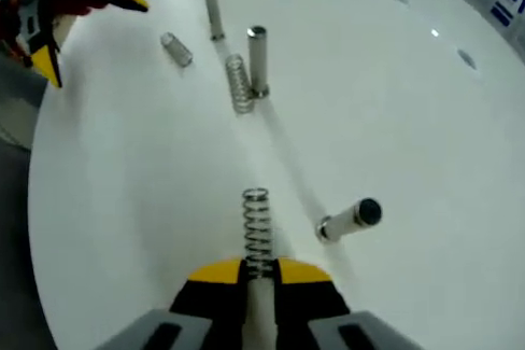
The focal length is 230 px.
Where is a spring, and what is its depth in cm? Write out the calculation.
Position in the image: (258, 236)
Edges: (244, 234), (271, 232)
Span in pixels = √((271 − 244)² + (234 − 232)²) = 27 px
Actual span ≈ 1.6 cm
Depth = focal length × actual span ÷ span in pixels = 230 × 1.6 ÷ 27 = 13.6 cm
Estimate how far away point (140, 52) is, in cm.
20.5
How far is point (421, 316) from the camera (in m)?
0.095
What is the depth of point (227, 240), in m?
0.125
